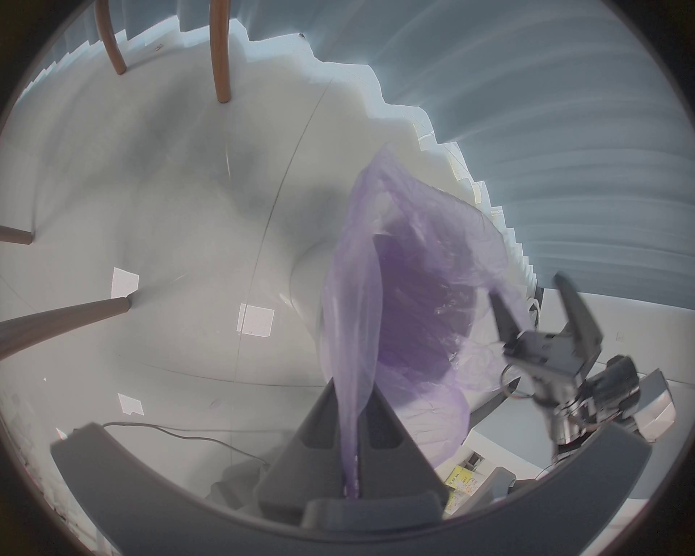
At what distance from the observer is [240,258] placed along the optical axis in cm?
30.8

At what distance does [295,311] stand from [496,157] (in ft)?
2.485

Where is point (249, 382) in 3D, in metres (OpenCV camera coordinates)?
(-0.204, 0.214, 0.330)

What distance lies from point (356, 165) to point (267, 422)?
0.629 m

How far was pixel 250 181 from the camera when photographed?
297 mm

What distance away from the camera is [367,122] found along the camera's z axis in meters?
0.388

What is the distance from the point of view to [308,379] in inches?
15.32

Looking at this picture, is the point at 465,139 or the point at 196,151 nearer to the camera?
the point at 196,151

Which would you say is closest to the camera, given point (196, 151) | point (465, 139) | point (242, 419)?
point (196, 151)

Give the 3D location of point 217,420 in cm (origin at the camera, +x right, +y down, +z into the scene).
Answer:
(-28.9, 31.3, 29.7)

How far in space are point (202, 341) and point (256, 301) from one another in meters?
0.132

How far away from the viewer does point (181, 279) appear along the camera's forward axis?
0.261 meters

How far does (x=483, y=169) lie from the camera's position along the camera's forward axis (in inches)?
20.30

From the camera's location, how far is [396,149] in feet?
1.423

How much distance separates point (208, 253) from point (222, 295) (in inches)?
3.09

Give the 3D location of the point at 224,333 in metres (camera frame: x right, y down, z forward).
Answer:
(-0.230, 0.101, 0.305)

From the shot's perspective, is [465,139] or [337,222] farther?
[465,139]

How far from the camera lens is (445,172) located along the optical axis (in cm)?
52.9

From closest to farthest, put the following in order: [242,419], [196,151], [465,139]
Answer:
[196,151] < [242,419] < [465,139]

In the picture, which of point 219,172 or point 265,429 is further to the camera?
point 265,429

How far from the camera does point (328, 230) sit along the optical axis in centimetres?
37.8

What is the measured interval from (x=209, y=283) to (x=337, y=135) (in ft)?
1.334

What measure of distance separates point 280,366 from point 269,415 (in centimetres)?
13.5
